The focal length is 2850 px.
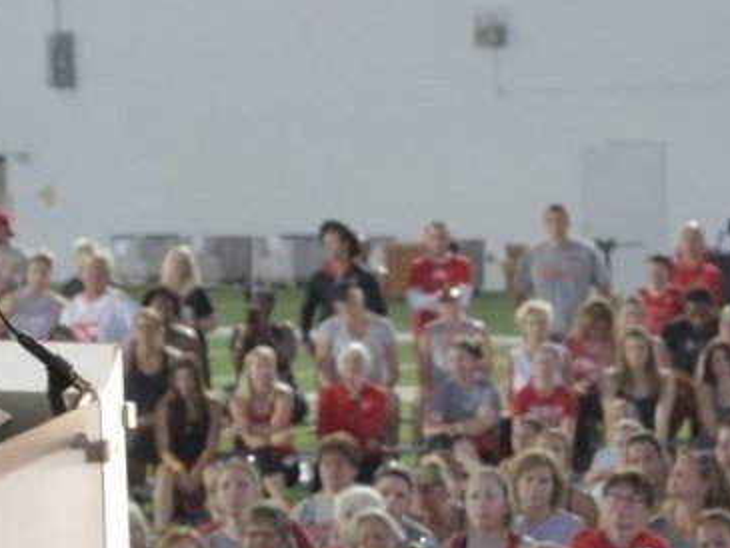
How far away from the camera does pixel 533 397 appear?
1462 cm

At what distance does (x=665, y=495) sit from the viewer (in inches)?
418

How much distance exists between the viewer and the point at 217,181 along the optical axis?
34.1 meters

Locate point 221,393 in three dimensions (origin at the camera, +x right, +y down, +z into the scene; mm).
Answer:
(-934, 772, 18498)

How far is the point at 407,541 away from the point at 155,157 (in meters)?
25.9

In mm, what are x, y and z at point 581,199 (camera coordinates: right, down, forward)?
(2337, -812, 30872)

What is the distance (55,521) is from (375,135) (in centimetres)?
2945

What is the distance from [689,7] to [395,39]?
158 inches

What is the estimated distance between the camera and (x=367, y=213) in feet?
107

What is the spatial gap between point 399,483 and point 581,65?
2029 cm

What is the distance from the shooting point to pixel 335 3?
32609 mm

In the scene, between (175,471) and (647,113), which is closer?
(175,471)

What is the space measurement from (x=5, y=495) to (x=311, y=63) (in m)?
30.0

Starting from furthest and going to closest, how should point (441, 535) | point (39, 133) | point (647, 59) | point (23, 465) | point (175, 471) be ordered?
point (39, 133) > point (647, 59) > point (175, 471) > point (441, 535) > point (23, 465)

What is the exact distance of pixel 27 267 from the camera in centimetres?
1758

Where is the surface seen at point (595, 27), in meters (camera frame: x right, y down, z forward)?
(2.45, -2.63, 30.35)

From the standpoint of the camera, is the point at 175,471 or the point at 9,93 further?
the point at 9,93

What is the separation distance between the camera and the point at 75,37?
35338mm

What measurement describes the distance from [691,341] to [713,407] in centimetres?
155

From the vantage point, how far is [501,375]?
1904cm

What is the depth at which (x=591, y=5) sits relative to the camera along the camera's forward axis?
30.3 metres

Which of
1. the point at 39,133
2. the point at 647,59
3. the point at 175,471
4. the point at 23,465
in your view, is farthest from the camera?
the point at 39,133

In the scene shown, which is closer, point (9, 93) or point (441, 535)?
point (441, 535)
